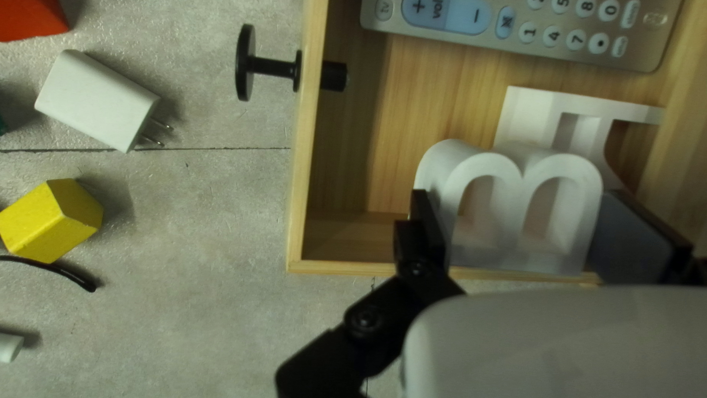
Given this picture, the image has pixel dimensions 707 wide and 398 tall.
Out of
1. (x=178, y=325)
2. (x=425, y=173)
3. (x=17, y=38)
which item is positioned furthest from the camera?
(x=178, y=325)

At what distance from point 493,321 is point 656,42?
0.633 feet

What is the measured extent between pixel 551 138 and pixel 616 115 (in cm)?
3.2

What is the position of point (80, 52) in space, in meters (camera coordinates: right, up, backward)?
(-0.161, 0.087, -0.232)

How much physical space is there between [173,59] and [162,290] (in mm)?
171

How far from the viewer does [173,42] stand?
25.1 cm

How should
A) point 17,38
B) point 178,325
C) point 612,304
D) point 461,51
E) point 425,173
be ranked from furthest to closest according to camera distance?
point 178,325 > point 17,38 > point 461,51 > point 425,173 > point 612,304

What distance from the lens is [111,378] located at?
320 mm

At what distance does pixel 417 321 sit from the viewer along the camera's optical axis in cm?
7.9

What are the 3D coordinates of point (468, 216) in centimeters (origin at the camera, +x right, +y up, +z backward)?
(5.1, -0.7, -17.5)

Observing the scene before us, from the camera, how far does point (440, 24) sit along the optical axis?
0.178m

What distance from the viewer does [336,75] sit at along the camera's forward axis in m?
0.163

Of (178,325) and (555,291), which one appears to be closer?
(555,291)

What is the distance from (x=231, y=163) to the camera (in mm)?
283

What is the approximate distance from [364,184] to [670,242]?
13.6 centimetres

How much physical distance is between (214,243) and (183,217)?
1.17 inches

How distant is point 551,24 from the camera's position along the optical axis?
0.598 ft

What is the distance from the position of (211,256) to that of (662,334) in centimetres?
28.7

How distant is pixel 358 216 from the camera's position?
0.708 feet

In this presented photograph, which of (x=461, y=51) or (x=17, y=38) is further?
(x=17, y=38)

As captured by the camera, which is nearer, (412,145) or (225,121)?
(412,145)

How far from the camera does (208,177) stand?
0.283 m

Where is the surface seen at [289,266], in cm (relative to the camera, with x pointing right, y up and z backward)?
(-2.6, -2.7, -16.0)
